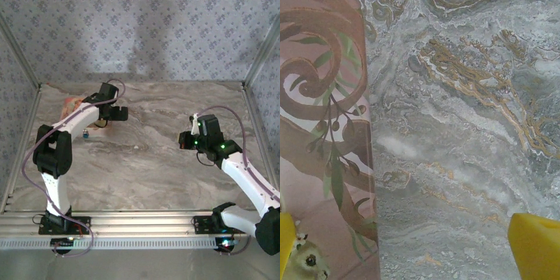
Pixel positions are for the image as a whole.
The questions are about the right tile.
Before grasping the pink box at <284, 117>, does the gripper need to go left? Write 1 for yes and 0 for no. 1
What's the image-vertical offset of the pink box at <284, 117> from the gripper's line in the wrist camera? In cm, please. 3.8 up
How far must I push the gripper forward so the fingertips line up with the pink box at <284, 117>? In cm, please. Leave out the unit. 2.3
